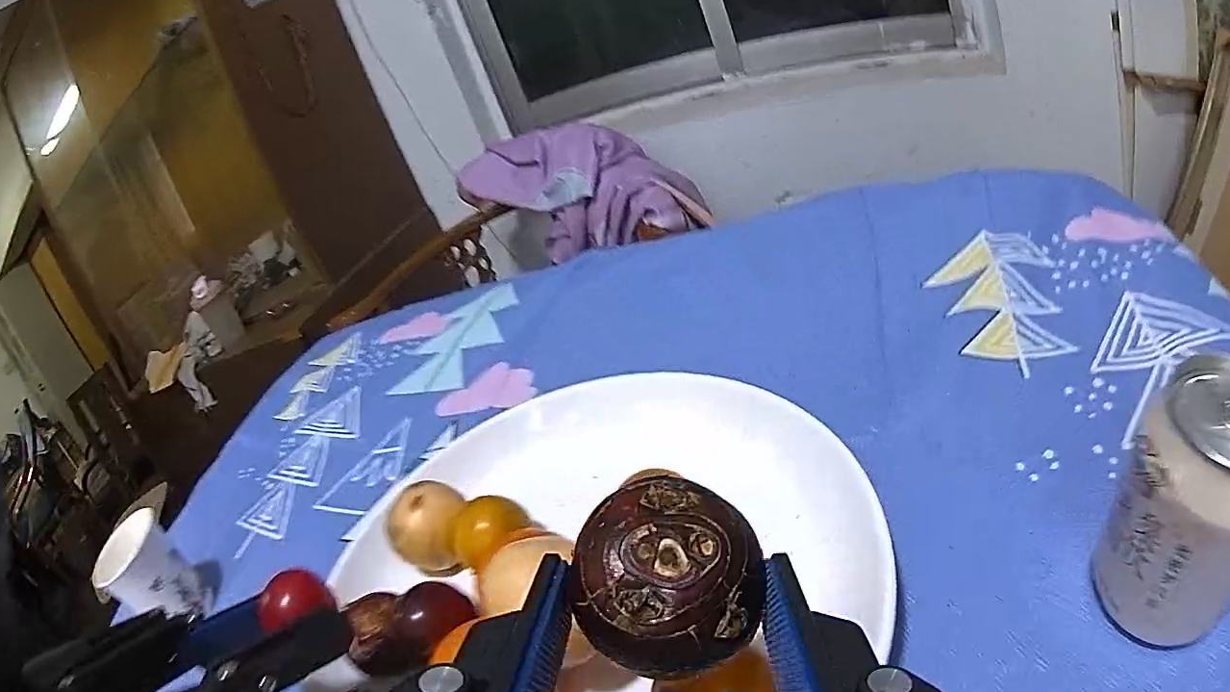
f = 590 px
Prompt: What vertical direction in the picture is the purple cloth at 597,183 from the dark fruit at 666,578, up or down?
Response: up

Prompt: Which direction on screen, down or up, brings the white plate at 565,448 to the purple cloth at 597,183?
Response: up

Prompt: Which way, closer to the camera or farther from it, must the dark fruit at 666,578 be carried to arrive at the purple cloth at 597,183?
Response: farther

